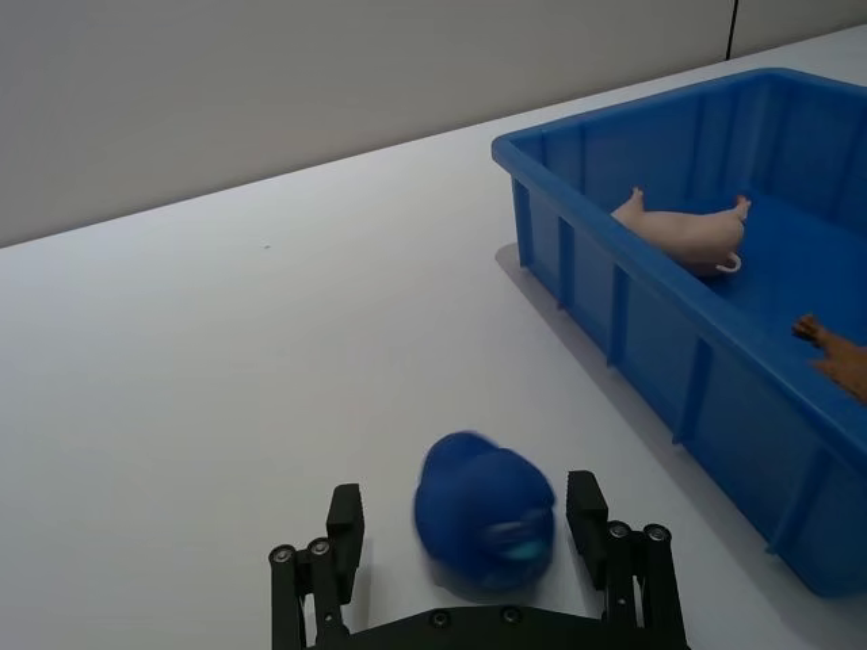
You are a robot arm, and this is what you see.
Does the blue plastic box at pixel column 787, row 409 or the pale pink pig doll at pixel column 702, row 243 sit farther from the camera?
The pale pink pig doll is further.
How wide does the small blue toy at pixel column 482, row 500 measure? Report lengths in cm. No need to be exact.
5 centimeters or so.
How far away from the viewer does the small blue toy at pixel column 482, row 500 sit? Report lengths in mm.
Maybe 156 millimeters.
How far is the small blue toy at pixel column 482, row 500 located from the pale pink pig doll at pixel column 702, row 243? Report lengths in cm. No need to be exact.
Approximately 16 centimeters.
